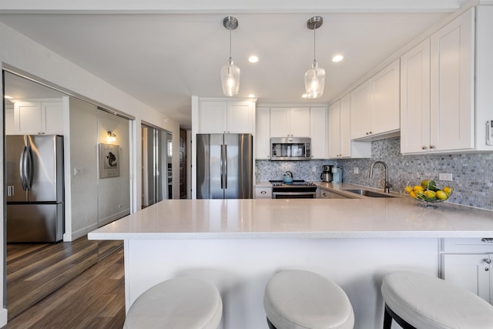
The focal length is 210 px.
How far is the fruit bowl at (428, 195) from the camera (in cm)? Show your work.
Edges: (407, 184), (447, 200)
Actual span ≈ 31.2 cm
Span in the image = √((447 - 407)² + (200 - 184)²) = 43 px
Depth = focal length · actual span / span in the image = 210 · 31.2 / 43 = 152.4 cm
